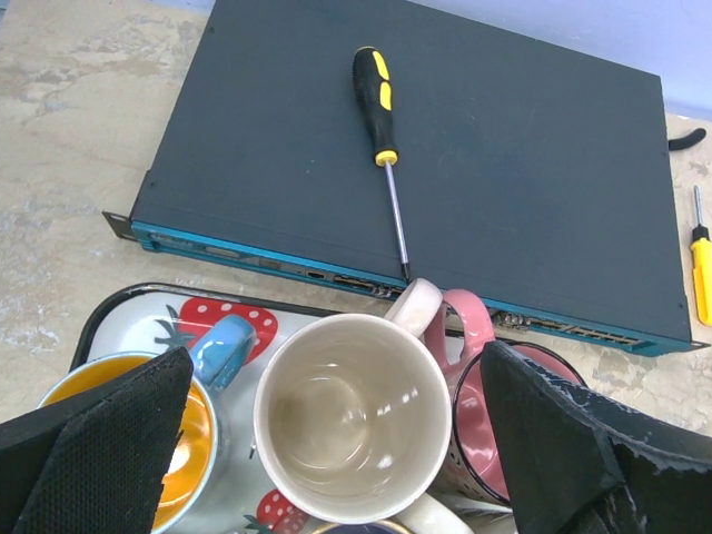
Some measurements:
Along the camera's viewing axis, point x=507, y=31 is 46.5 centimetres out.
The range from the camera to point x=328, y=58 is 41.1 centimetres.
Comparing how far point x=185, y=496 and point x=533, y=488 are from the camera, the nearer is point x=533, y=488.
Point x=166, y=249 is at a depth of 36.3 centimetres.
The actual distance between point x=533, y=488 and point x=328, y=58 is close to 38.7 centimetres.
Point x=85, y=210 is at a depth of 37.1 centimetres.
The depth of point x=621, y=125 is 44.9 centimetres.
